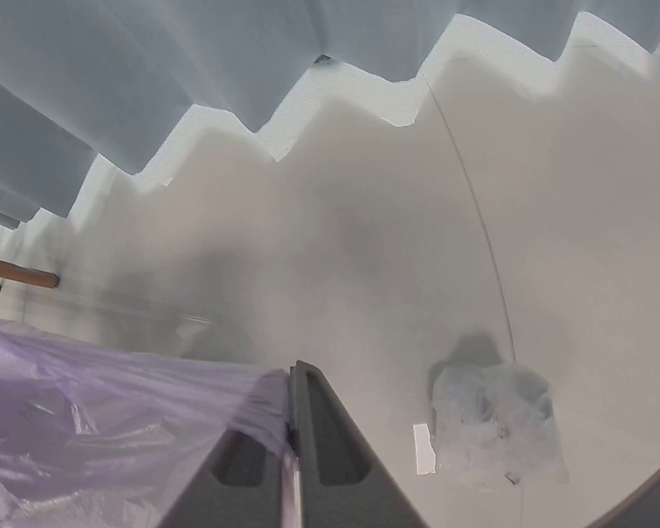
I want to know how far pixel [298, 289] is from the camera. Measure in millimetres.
about 272 mm

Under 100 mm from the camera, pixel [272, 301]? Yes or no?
no

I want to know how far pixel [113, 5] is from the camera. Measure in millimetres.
about 163 mm

